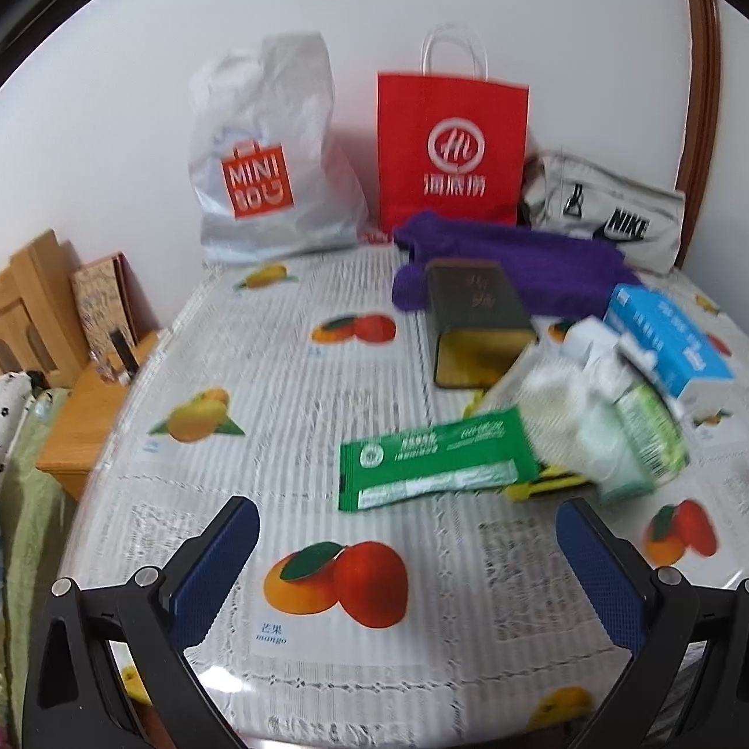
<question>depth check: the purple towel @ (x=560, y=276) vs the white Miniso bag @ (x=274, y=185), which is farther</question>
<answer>The purple towel.</answer>
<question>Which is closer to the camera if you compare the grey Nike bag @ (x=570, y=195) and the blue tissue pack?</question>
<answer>The blue tissue pack.</answer>
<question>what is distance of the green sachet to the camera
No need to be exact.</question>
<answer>Around 22cm.</answer>
